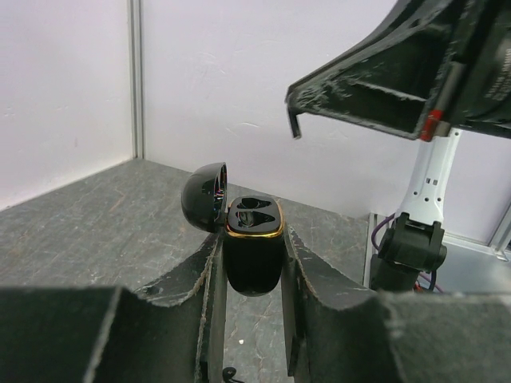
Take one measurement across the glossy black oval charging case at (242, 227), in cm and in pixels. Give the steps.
Physical size: about 5.9 cm
Edge pixels: (202, 167), (278, 280)
Size in pixels = sqrt((278 - 202)^2 + (280 - 167)^2) = 136 px
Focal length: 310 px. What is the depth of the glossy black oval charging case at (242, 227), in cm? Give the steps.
Depth = focal length * physical size / size in pixels = 310 * 5.9 / 136 = 13.4 cm
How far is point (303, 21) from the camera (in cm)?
71.5
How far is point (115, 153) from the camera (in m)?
0.92
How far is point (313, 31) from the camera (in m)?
0.71
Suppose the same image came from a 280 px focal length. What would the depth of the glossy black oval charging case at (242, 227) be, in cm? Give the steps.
Depth = focal length * physical size / size in pixels = 280 * 5.9 / 136 = 12.1 cm
